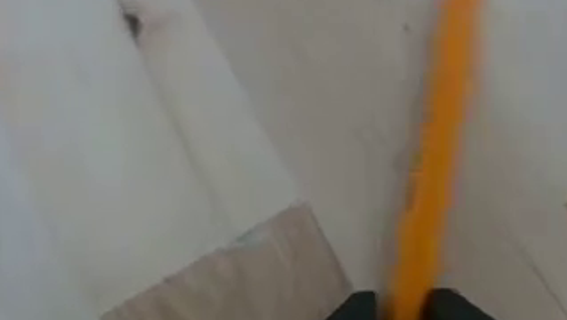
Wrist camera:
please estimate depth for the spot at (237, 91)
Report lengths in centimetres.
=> around 9.0 centimetres
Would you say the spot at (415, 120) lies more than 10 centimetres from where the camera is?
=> no
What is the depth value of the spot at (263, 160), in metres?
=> around 0.088 metres
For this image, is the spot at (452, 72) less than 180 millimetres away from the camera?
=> yes
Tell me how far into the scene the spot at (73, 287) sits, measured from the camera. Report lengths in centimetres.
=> around 9.0 centimetres
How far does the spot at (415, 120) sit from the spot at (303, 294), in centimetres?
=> around 3.1 centimetres
